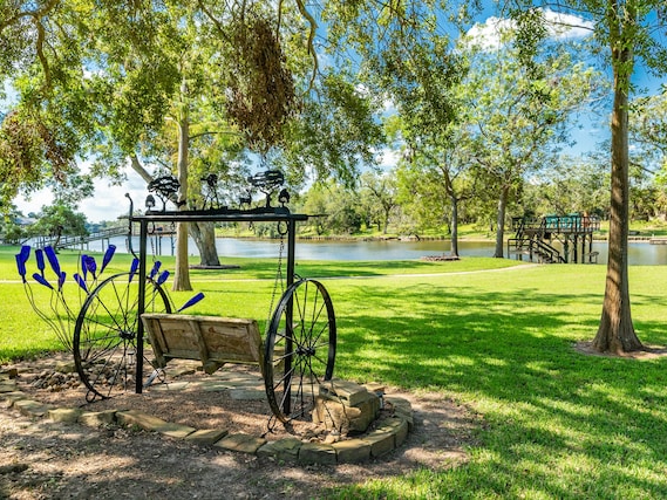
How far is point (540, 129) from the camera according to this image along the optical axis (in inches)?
944

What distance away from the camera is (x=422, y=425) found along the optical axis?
13.3ft

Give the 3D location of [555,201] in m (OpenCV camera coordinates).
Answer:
(26.08, -5.66, 59.46)

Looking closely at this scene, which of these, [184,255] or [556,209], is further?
[556,209]

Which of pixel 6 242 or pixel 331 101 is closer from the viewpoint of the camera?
pixel 331 101

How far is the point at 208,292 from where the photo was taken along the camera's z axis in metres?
13.0

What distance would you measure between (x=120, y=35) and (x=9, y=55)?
1.77 meters

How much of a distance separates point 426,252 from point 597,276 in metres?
22.6

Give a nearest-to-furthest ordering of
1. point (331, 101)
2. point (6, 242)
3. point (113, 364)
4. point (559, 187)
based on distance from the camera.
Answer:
point (113, 364) < point (331, 101) < point (6, 242) < point (559, 187)

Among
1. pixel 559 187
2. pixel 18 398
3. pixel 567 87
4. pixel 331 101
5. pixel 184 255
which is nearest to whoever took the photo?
pixel 18 398

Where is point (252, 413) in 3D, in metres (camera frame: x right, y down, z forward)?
(-0.68, 1.39, 4.36)

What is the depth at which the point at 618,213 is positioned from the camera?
21.9ft

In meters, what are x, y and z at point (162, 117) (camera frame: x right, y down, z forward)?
(-2.88, -2.23, 8.72)

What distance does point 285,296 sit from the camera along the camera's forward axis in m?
3.71

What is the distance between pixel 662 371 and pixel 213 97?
353 inches

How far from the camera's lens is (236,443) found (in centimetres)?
361

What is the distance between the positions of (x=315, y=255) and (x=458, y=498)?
35044mm

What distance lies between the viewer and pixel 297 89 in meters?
9.83

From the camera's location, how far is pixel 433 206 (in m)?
29.8

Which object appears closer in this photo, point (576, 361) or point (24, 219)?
point (576, 361)

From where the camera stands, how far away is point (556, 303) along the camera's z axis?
11.2 meters

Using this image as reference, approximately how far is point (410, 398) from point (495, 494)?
189 cm

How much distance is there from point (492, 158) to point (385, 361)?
21213 mm
